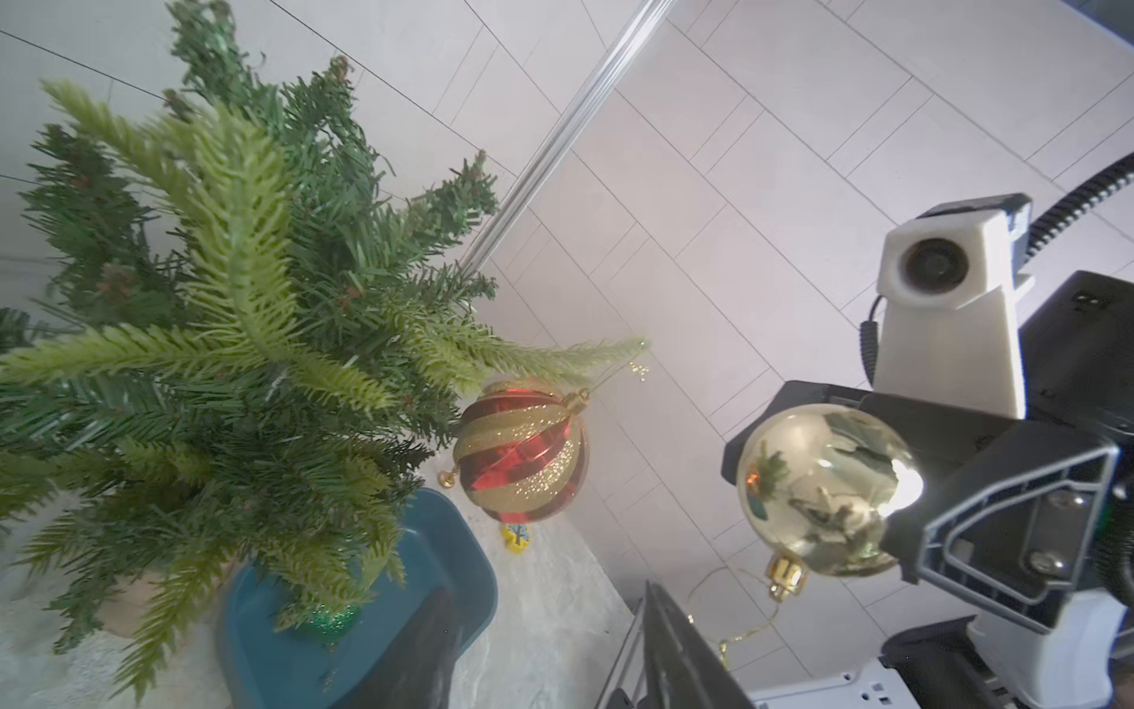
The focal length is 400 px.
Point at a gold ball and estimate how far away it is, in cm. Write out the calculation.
Location: (828, 474)
Opposite edges: (799, 560), (855, 409)
Span in the image = √((855 - 799)² + (560 - 409)²) = 161 px
True span ≈ 5.3 cm
Depth = focal length × true span / span in the image = 400 × 5.3 / 161 = 13.2 cm
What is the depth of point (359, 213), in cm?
17.6
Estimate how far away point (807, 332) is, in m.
0.620
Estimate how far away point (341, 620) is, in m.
0.361
